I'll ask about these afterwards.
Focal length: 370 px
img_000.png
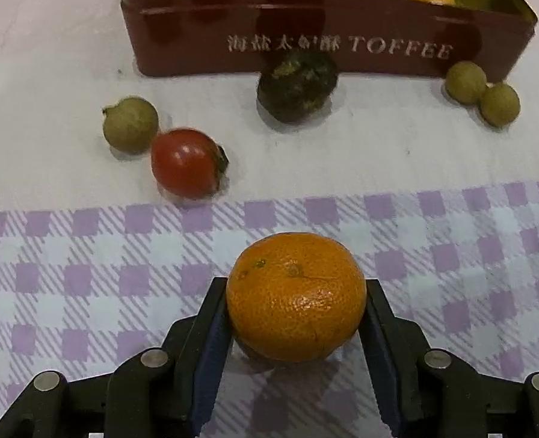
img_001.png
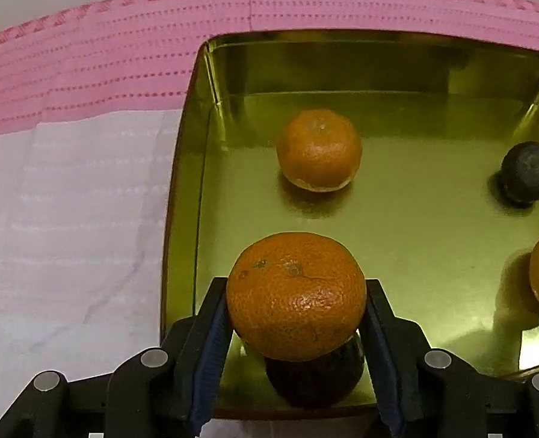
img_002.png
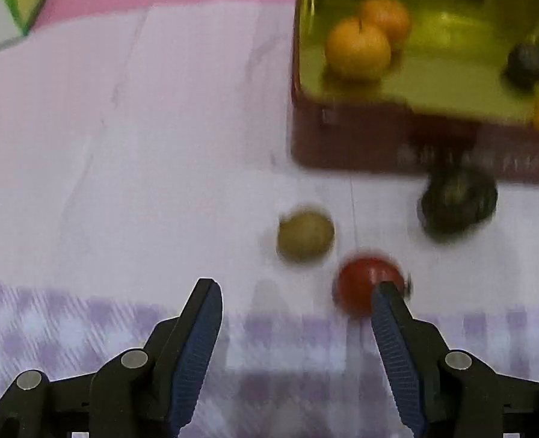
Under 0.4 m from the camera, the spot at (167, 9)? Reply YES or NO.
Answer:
YES
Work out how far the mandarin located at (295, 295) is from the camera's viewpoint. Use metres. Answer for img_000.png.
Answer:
The camera's distance to the mandarin located at (295, 295) comes out to 0.098 m.
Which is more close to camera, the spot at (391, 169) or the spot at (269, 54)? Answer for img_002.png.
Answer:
Looking at the spot at (391, 169) and the spot at (269, 54), what sits nearer the lens is the spot at (391, 169).
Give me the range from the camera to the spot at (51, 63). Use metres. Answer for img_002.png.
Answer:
The spot at (51, 63) has a depth from the camera of 0.253 m.
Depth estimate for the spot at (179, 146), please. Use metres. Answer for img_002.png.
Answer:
Seen from the camera, the spot at (179, 146) lies at a depth of 0.206 m.
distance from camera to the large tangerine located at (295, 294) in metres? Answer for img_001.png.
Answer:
Measured from the camera, the large tangerine located at (295, 294) is 0.097 m away.
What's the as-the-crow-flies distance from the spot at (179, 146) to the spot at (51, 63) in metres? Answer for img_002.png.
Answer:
The spot at (179, 146) and the spot at (51, 63) are 0.166 m apart.
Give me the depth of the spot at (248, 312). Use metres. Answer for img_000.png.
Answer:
From where the picture was taken, the spot at (248, 312) is about 0.101 m away.
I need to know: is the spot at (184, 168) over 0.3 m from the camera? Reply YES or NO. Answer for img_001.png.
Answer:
NO
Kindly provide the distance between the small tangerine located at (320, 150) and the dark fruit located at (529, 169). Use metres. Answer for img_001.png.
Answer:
Taking depth into account, the small tangerine located at (320, 150) and the dark fruit located at (529, 169) are 0.118 m apart.
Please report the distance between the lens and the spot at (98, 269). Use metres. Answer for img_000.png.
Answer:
The distance between the lens and the spot at (98, 269) is 0.139 m.
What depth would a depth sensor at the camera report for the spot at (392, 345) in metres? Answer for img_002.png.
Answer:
The depth at the spot at (392, 345) is 0.093 m.
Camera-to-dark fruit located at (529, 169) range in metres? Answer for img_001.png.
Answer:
The photo places the dark fruit located at (529, 169) at a depth of 0.165 m.
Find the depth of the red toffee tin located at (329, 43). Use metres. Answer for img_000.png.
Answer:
The depth at the red toffee tin located at (329, 43) is 0.169 m.
